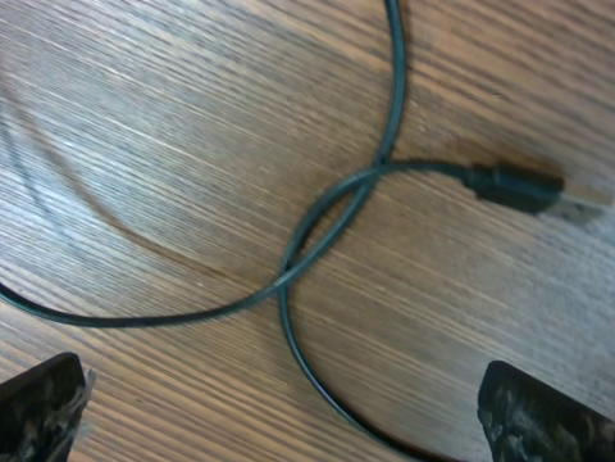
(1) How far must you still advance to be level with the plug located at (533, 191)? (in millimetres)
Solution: 37
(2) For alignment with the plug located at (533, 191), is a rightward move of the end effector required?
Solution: Yes.
